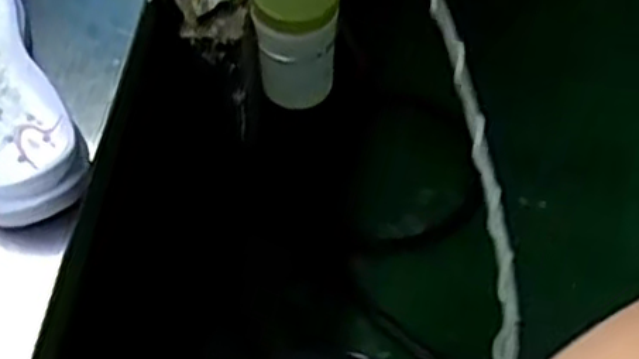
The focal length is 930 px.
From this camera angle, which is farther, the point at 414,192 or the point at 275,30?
the point at 414,192

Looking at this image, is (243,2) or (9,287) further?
(243,2)

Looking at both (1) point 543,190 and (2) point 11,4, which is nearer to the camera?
(2) point 11,4

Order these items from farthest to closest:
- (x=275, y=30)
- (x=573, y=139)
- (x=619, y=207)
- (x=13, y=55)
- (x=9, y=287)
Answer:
(x=619, y=207), (x=573, y=139), (x=275, y=30), (x=13, y=55), (x=9, y=287)

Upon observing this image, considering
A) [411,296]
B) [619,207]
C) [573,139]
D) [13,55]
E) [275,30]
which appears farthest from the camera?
[619,207]

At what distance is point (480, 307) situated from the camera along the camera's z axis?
4.254ft

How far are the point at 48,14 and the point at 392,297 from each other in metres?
0.743

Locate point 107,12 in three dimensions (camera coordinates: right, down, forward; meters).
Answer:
(-0.161, -0.127, 0.697)

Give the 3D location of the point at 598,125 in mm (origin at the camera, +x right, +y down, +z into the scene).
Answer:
(448, -88, 1513)

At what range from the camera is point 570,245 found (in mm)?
1651

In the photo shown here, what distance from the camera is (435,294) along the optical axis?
1.294 m

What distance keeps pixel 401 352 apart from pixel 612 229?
23.04 inches

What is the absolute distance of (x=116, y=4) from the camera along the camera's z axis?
70.3 centimetres

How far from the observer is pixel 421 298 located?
4.251 ft

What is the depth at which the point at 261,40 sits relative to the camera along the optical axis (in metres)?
0.785

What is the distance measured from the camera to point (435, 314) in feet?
4.272

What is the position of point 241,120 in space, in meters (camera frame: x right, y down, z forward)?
(-0.073, -0.055, 0.869)

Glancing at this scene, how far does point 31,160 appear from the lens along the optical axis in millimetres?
597

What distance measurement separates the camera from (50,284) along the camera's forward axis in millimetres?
585

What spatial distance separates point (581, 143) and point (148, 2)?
3.138 feet

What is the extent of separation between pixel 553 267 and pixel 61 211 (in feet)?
4.044

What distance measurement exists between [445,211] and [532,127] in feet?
0.645
